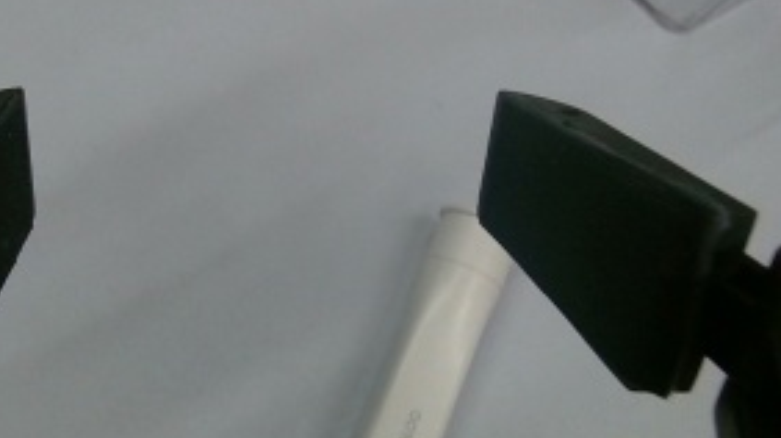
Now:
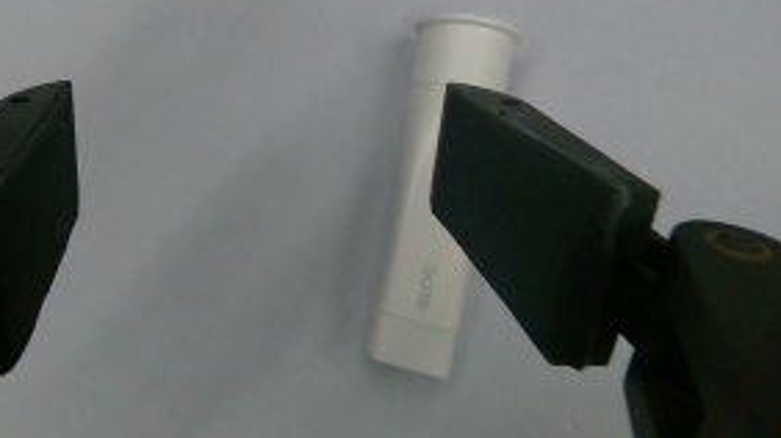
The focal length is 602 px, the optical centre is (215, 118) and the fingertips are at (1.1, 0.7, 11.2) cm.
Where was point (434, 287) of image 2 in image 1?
[416, 432]
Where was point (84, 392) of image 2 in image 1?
out of view
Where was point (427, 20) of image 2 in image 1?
[453, 208]
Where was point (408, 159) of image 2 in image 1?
[413, 318]
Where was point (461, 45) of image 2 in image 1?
[476, 235]
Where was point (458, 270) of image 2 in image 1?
[439, 423]
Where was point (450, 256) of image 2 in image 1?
[436, 408]
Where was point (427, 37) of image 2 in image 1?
[450, 222]
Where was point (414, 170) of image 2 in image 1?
[418, 328]
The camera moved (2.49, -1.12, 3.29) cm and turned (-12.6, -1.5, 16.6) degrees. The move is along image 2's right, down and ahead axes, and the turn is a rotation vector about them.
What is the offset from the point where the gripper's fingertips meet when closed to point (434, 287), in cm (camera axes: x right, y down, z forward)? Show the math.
Match in image 1: (416, 432)
Lens distortion: small
With the camera's turn undone = (416, 432) rotated by (12.6, 1.5, -16.6) degrees = (476, 217)
Disparity in y = 217 - 287 = -70 px
Pixels from centre = 217 - 118 = 99 px
Depth = (focal length × move down - pixels from centre × move ahead) / disparity = (602 × (-1.12) - 99 × 3.29) / (-70) = (-674.24 - 325.71) / (-70) = -999.95 / (-70) = 14.3 cm
Right of the camera = (x - centre x) × depth / focal length = (434 - 215) × 14.3 / 602 = 5.2 cm
Down from the camera = (y - centre y) × depth / focal length = (287 - 118) × 14.3 / 602 = 4.0 cm
From the fingertips = (right, down, depth) - fingertips = (5.2, 4.0, 14.3) - (1.1, 0.7, 11.2) = (4.1, 3.3, 3.1) cm
Would the fingertips close on that exact spot? no
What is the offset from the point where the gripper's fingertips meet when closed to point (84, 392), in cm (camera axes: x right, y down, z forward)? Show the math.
Match in image 1: out of view, so can't triangulate
Estimated depth ≈ 17.8 cm
Right of the camera = (x - centre x) × depth / focal length = (84 - 215) × 17.8 / 602 = -3.9 cm
Down from the camera = (y - centre y) × depth / focal length = (392 - 118) × 17.8 / 602 = 8.1 cm
From the fingertips = (right, down, depth) - fingertips = (-3.9, 8.1, 17.8) - (1.1, 0.7, 11.2) = (-5.0, 7.4, 6.6) cm
Would the fingertips close on that exact spot? no
